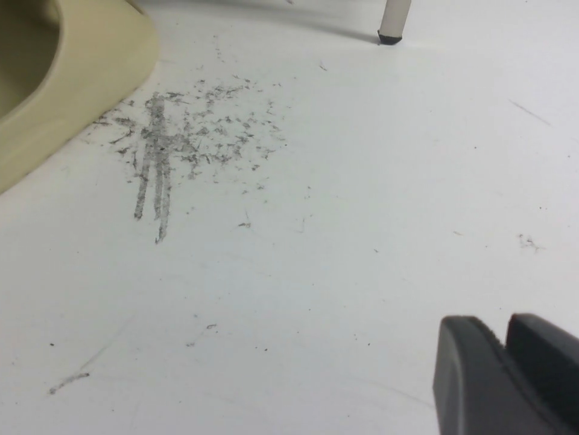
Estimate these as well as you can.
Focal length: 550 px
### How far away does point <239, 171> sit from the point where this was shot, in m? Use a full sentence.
Point <239, 171> lies at roughly 0.339 meters from the camera.

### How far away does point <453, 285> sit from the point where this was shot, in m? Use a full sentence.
Point <453, 285> lies at roughly 0.288 meters from the camera.

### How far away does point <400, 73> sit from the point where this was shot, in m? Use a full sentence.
Point <400, 73> lies at roughly 0.454 meters from the camera.

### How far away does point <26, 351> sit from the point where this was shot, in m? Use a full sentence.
Point <26, 351> lies at roughly 0.232 meters from the camera.

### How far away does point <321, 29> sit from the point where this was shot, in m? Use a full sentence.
Point <321, 29> lies at roughly 0.500 meters from the camera.

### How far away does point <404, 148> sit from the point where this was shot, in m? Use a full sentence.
Point <404, 148> lies at roughly 0.376 meters from the camera.

